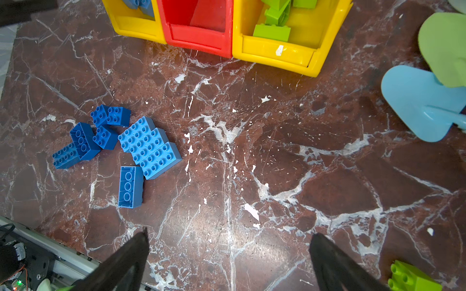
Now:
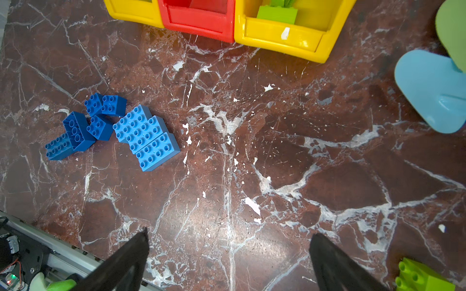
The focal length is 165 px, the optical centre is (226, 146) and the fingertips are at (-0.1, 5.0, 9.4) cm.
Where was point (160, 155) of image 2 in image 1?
[162, 164]
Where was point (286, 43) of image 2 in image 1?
[280, 59]
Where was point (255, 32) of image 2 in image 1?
[252, 48]
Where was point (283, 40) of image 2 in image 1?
[278, 56]
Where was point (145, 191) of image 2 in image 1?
[148, 198]
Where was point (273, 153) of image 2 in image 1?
[271, 161]
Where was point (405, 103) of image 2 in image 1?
[393, 114]
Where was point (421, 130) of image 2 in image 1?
[408, 139]
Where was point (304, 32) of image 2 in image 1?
[296, 49]
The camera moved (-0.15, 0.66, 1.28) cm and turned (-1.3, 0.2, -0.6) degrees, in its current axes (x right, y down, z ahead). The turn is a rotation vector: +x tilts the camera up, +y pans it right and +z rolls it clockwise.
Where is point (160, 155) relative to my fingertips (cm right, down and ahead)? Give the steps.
Match in image 1: (162, 164)
Lens distortion: small
With the camera's turn undone = (162, 164) rotated by (1.3, -0.2, 0.6) degrees = (161, 160)
Parallax in y = 160 - 155 = 5 px, too small to triangulate
Depth by eye: about 24.9 cm
Right of the camera: about -10.1 cm
Down from the camera: about 1.3 cm
From the fingertips = (right, down, depth) - fingertips = (-10.1, 1.3, 24.9) - (-0.1, 5.0, 9.4) = (-10.0, -3.7, 15.5) cm
Between the fingers? no
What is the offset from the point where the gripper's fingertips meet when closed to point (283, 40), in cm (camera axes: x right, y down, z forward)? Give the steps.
Match in image 1: (278, 56)
Lens distortion: small
With the camera's turn undone = (278, 56) rotated by (1.3, -0.2, 0.6) degrees = (279, 52)
Parallax in y = 52 - 40 = 12 px
Pixels from centre = 52 - 146 = -94 px
Depth = (focal length * move down - pixels from centre * move ahead) / parallax = (165 * 0.66 - (-94) * 1.28) / 12 = (108.9 - (-120.32)) / 12 = 229.22 / 12 = 19.1 cm
Right of the camera: about 6.6 cm
Down from the camera: about -11.6 cm
From the fingertips = (right, down, depth) - fingertips = (6.6, -11.6, 19.1) - (-0.1, 5.0, 9.4) = (6.7, -16.6, 9.7) cm
Between the fingers? no
